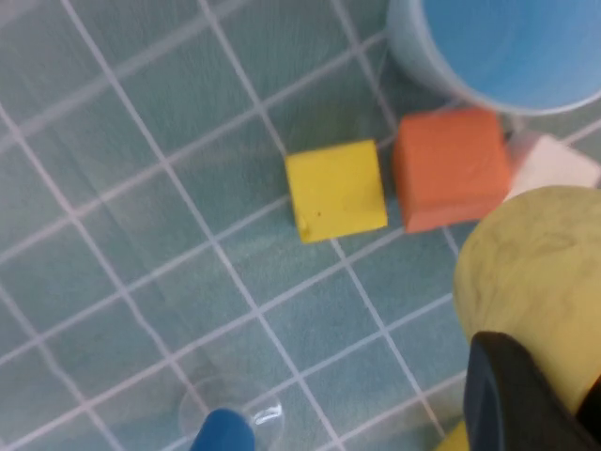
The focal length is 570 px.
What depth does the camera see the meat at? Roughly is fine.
meat not visible
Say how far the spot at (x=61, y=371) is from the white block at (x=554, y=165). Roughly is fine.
approximately 24 centimeters
